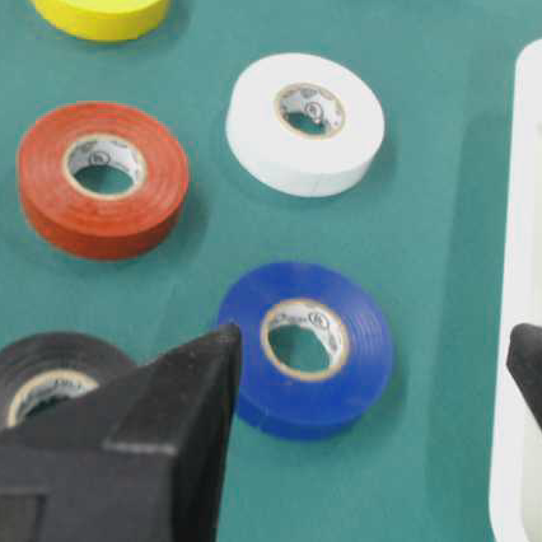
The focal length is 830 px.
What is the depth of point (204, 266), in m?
0.370
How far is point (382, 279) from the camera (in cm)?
38.5
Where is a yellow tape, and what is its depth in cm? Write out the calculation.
Position in the image: (88, 18)
Edges: (46, 20), (162, 20)
Size in pixels = 162 − 46 = 116 px
Physical size ≈ 6.0 cm
Depth = focal length × physical size ÷ size in pixels = 830 × 6.0 ÷ 116 = 42.9 cm
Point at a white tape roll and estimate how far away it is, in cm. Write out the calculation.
Position in the image: (322, 160)
Edges: (235, 90), (371, 159)
Size in pixels = √((371 − 235)² + (159 − 90)²) = 153 px
Physical size ≈ 7.4 cm
Depth = focal length × physical size ÷ size in pixels = 830 × 7.4 ÷ 153 = 40.1 cm
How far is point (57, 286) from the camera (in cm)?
35.1
